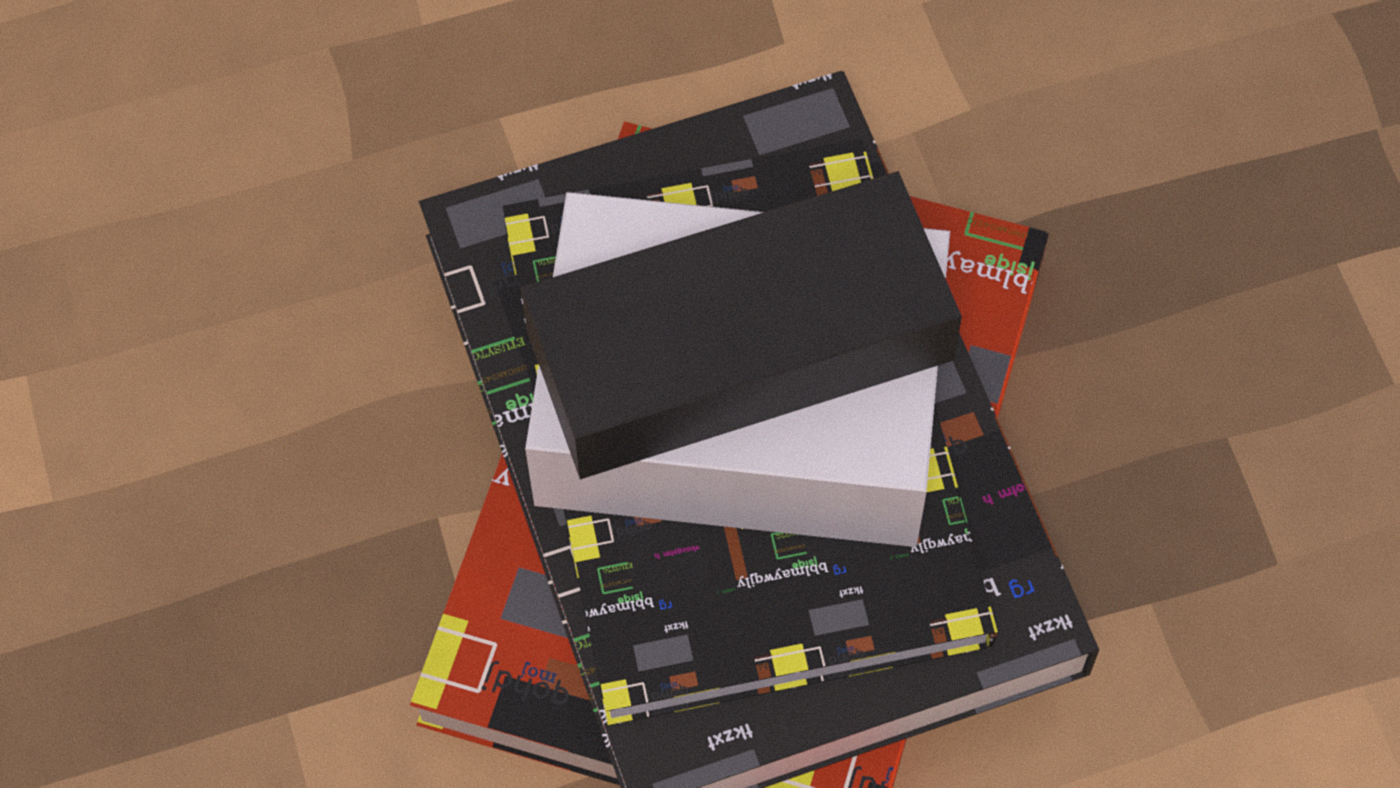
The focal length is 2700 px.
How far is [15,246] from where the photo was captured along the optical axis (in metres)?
1.04

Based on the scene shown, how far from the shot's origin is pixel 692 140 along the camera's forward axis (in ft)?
3.27

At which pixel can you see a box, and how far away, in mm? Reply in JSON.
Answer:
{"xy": [740, 323], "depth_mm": 855}

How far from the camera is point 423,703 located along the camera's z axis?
93.5cm

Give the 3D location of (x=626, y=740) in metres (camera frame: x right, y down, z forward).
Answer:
(-0.025, 0.116, 0.900)

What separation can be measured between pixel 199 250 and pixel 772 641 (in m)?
0.29

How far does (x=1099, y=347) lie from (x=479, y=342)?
0.773 ft

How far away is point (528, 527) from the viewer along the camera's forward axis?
962 millimetres

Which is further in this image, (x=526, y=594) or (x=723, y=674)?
(x=526, y=594)

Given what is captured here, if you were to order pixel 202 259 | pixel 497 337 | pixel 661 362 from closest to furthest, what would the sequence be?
1. pixel 661 362
2. pixel 497 337
3. pixel 202 259

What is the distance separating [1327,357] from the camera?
39.95 inches

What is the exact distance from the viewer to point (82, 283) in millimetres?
1031

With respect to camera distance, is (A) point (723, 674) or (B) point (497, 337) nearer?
(A) point (723, 674)

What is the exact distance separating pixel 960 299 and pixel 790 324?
16.1cm

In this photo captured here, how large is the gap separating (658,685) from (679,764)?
2.8cm

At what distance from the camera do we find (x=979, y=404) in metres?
0.95

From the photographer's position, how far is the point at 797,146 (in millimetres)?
997

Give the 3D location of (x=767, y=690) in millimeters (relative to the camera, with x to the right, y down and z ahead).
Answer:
(23, 100, 906)
